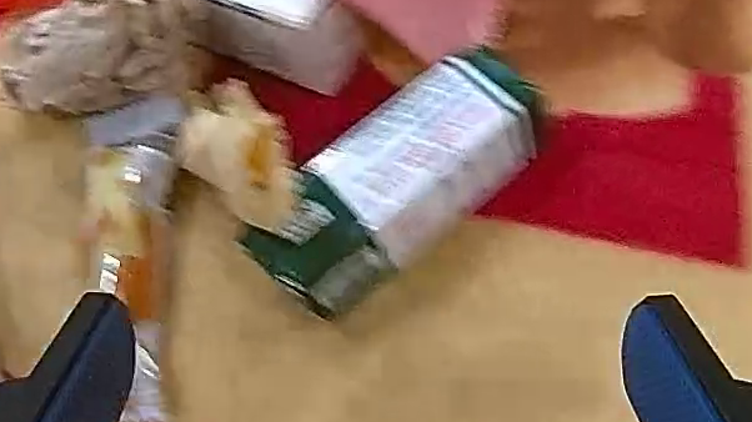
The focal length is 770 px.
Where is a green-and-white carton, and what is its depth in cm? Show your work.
Position in the image: (410, 182)
Opposite edges: (273, 279), (525, 83)
Span in pixels = √((525 − 273)² + (279 − 83)²) = 319 px
Physical span ≈ 7.4 cm
Depth = focal length × physical span ÷ span in pixels = 770 × 7.4 ÷ 319 = 17.9 cm
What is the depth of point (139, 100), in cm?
21.2
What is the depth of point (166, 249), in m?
0.199
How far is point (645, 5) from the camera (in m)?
0.211
